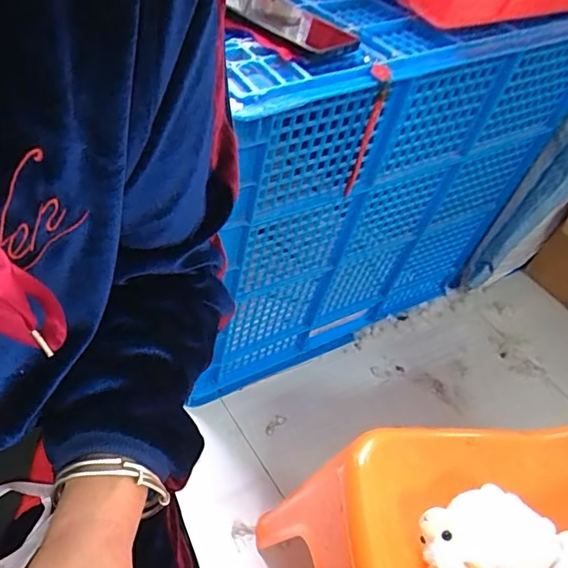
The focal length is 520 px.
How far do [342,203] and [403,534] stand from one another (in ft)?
1.40

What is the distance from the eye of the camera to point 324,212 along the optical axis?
2.424ft

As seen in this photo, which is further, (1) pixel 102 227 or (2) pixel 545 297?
(2) pixel 545 297

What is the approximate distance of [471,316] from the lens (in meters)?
1.19

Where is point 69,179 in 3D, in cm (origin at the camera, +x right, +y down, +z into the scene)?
(-10.2, -4.8, 24.1)

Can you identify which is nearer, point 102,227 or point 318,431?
point 102,227

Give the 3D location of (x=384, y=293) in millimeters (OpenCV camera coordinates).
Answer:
(170, 27, 1016)

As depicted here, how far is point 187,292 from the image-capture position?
0.36 m

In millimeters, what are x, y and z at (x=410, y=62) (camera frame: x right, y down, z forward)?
(124, -230, 657)

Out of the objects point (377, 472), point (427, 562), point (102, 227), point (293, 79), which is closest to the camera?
point (102, 227)

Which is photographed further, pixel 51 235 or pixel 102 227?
pixel 102 227

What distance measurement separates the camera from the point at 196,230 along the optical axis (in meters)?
0.36

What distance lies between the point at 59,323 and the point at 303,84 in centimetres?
42.9

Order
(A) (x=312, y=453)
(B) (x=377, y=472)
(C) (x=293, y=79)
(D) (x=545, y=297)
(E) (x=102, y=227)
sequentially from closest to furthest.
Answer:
(E) (x=102, y=227) < (B) (x=377, y=472) < (C) (x=293, y=79) < (A) (x=312, y=453) < (D) (x=545, y=297)

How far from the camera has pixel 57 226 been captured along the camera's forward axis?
246 millimetres

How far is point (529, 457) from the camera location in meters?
0.58

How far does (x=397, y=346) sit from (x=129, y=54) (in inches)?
35.41

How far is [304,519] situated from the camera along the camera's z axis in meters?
0.60

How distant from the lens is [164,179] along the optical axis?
0.30 m

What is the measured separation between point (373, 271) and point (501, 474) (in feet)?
1.45

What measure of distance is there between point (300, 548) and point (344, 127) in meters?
0.57

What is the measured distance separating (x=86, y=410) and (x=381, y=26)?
0.63 m

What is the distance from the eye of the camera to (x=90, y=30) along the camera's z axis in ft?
0.71
